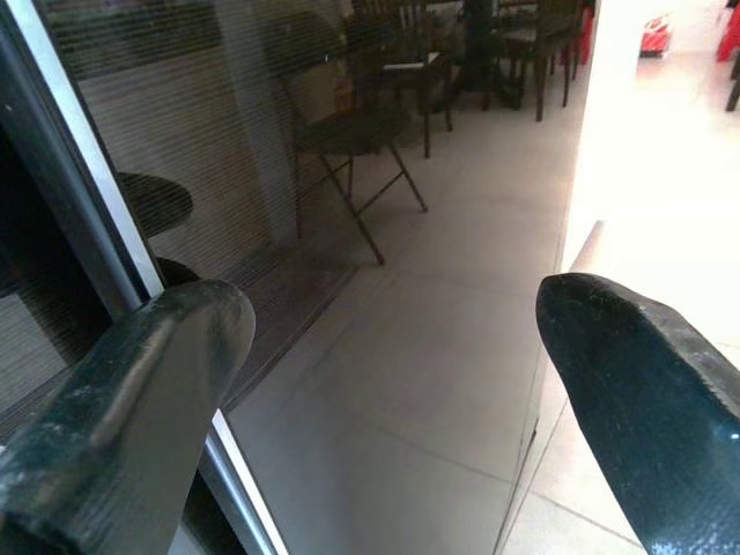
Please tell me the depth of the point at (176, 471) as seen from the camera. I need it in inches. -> Maybe 2.8 inches.
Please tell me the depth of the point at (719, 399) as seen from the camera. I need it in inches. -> Maybe 2.3 inches.
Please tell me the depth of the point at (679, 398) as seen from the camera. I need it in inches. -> Maybe 2.4 inches.
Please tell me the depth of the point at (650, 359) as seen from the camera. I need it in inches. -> Maybe 2.6 inches.
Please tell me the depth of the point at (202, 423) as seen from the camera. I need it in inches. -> Maybe 3.2 inches.
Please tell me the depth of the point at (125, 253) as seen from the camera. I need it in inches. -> Maybe 3.6 inches.
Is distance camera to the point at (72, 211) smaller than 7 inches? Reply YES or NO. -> YES.
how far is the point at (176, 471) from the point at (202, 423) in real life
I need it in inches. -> approx 0.5 inches
